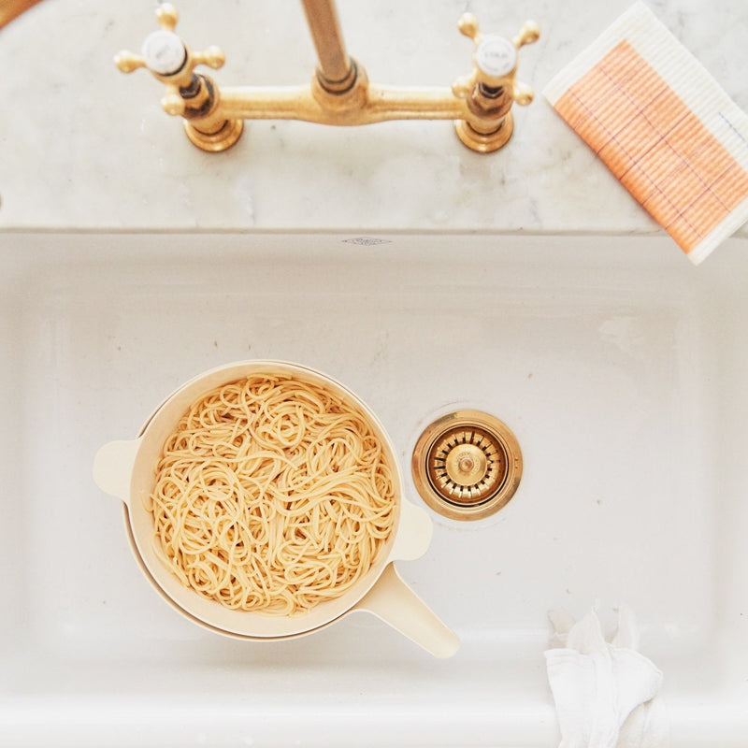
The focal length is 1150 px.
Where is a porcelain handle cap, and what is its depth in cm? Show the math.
Position in the image: (164, 52)
Endpoints: (150, 34), (178, 71)
Span in pixels = √((178 − 150)² + (71 − 34)²) = 46 px
True span ≈ 3.5 cm
Depth = focal length × true span ÷ span in pixels = 1150 × 3.5 ÷ 46 = 87.5 cm
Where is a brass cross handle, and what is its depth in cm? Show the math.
Position in the image: (496, 61)
Endpoints: (471, 13), (497, 89)
Span in pixels = √((497 − 471)² + (89 − 13)²) = 80 px
True span ≈ 6.2 cm
Depth = focal length × true span ÷ span in pixels = 1150 × 6.2 ÷ 80 = 89.1 cm
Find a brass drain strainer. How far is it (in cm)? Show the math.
Position in the image: (467, 465)
Endpoints: (424, 499), (510, 431)
Span in pixels = √((510 − 424)² + (499 − 431)²) = 110 px
True span ≈ 11.4 cm
Depth = focal length × true span ÷ span in pixels = 1150 × 11.4 ÷ 110 = 119.2 cm
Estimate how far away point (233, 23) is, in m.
1.013
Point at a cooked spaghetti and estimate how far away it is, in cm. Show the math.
Position in the image: (272, 496)
Endpoints: (154, 521), (390, 470)
Span in pixels = √((390 − 154)² + (521 − 470)²) = 241 px
True span ≈ 23.5 cm
Depth = focal length × true span ÷ span in pixels = 1150 × 23.5 ÷ 241 = 112.1 cm
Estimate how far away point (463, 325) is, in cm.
117.9
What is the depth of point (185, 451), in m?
1.120
